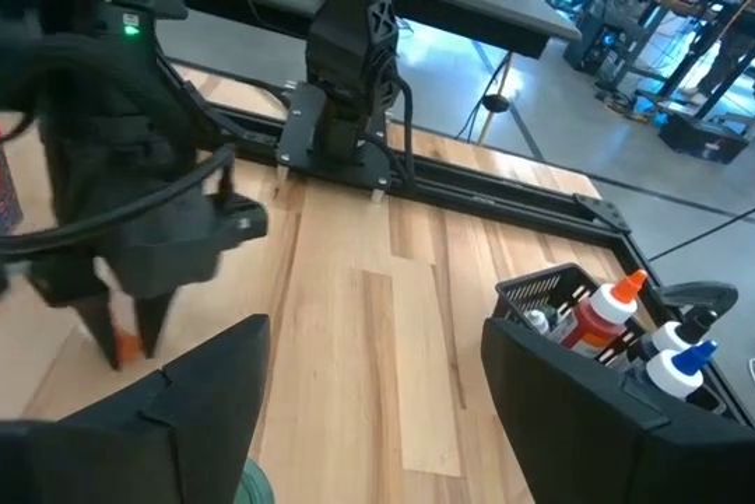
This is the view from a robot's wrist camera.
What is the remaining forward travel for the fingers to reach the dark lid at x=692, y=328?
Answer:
Estimated 17.1 centimeters.
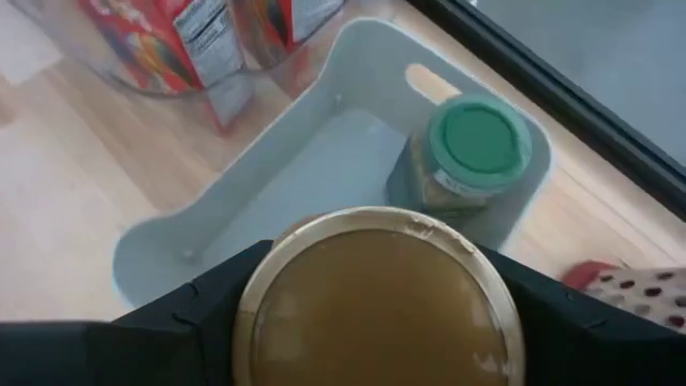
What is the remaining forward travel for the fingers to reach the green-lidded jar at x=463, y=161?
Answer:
Estimated 4.7 centimeters.
